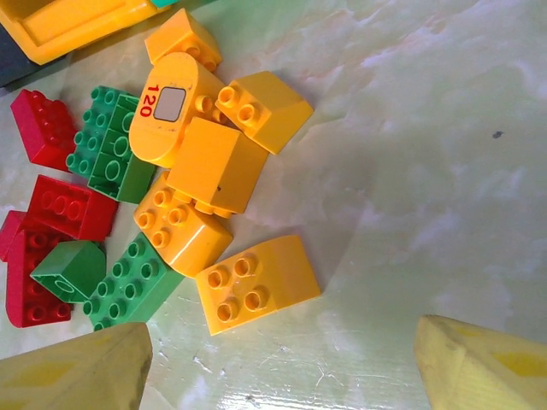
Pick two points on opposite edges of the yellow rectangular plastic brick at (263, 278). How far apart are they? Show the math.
Physical span ~ 5.9 cm
Edges: (202, 302), (308, 262)
Span in the image = sqrt((308 - 202)**2 + (302 - 262)**2) = 113 px
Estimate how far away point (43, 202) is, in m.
0.233
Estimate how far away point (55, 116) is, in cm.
25.1
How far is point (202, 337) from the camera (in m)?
0.185
